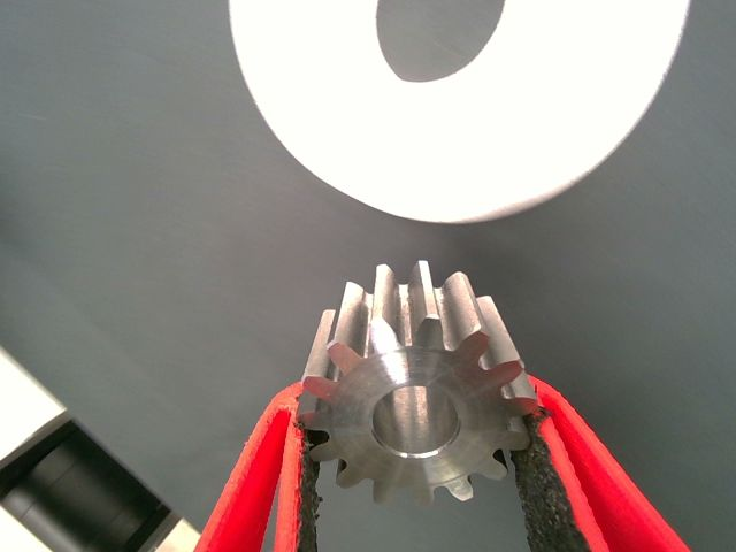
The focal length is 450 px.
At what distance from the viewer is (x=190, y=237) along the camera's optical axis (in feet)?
0.629

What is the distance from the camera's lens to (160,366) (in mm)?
214

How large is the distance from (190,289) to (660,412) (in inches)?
7.87

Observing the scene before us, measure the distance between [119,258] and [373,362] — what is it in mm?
177

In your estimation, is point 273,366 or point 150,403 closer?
point 273,366

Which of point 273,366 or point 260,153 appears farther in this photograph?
point 273,366

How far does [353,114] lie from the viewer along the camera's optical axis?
0.159 metres

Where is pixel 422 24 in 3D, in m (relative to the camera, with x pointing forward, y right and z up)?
(0.151, 0.018, 0.089)

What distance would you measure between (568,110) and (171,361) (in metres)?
0.198

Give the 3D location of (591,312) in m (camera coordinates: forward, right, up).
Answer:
(0.163, 0.081, -0.010)

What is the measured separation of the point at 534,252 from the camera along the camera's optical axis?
6.37 inches

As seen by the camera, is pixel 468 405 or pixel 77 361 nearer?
pixel 468 405

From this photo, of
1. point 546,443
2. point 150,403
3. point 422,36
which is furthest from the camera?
point 150,403

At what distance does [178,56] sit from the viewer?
17.2cm

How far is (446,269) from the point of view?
170 millimetres

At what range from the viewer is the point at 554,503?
68 mm

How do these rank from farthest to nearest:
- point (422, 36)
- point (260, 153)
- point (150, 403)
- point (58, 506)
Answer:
point (58, 506) → point (150, 403) → point (260, 153) → point (422, 36)

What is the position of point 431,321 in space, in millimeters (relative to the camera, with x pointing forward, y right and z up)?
(72, 10, -6)

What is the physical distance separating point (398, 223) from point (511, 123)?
5.2 cm

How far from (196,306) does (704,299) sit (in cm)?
20.2

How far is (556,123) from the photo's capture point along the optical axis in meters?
0.145

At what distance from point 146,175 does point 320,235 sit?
3.20 inches

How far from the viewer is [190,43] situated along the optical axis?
169mm
